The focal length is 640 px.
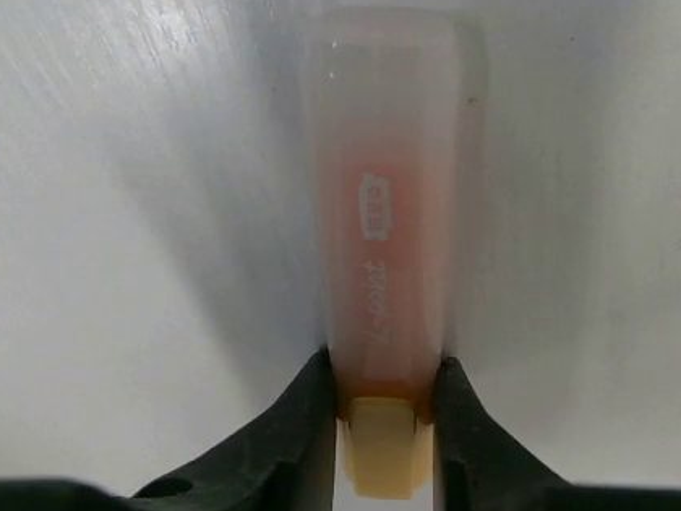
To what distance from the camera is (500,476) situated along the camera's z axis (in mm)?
76

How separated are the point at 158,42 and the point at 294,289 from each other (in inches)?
2.12

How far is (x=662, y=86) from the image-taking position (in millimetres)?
97

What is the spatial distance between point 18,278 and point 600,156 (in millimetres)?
118

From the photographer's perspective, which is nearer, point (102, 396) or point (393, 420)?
point (393, 420)

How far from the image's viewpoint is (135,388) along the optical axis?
0.161 metres

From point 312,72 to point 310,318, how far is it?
5.9 cm

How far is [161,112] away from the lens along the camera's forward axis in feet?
0.359

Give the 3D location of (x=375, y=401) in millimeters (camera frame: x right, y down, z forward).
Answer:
(7, 30, 131)

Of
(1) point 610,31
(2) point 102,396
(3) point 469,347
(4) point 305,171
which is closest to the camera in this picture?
(1) point 610,31

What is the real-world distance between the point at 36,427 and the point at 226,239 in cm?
9.2

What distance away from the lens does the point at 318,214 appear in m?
0.111

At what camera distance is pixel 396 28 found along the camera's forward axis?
91mm

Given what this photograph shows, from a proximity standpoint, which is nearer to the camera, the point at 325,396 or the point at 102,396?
the point at 325,396

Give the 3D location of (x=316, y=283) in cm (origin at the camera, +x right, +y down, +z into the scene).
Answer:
(-0.4, 0.6, 13.1)

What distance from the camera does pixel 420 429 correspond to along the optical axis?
13.7 centimetres

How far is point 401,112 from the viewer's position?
0.311ft

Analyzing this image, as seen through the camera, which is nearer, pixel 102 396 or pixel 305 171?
pixel 305 171

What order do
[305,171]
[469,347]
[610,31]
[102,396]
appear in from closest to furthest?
1. [610,31]
2. [305,171]
3. [469,347]
4. [102,396]

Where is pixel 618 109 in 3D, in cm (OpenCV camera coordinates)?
(4.5, -2.4, 10.0)

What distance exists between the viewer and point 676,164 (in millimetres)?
105

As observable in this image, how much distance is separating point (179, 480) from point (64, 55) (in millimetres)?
68

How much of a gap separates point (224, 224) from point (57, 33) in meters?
0.041
